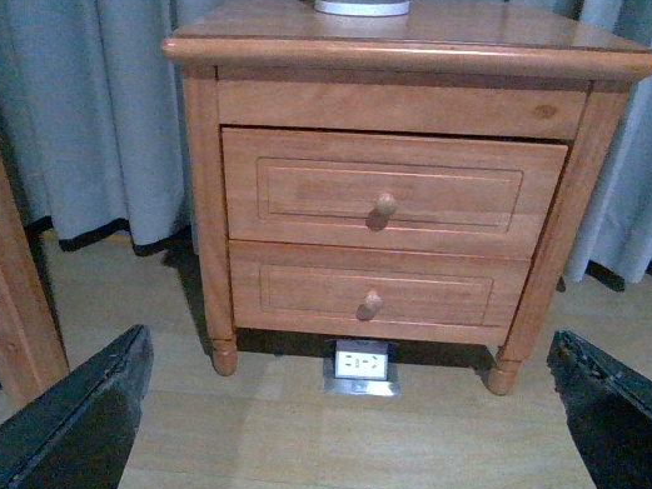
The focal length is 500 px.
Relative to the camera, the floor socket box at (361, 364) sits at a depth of 29.9 inches.
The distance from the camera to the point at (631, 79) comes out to 18.7 inches.
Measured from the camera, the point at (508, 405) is 28.7 inches away.
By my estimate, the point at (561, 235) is 22.3 inches from the camera.
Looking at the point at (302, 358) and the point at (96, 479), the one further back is the point at (302, 358).
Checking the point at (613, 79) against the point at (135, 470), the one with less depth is the point at (613, 79).
